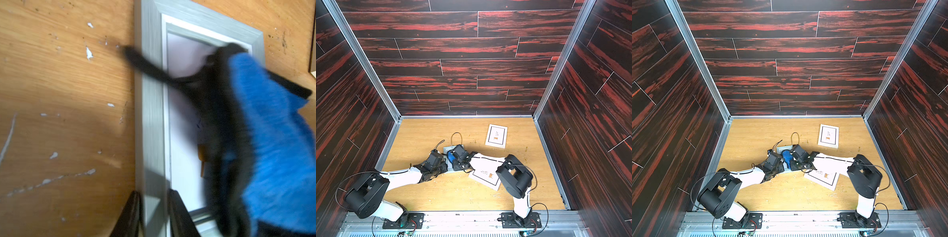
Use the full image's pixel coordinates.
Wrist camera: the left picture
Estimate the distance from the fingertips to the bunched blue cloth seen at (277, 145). 0.094 metres
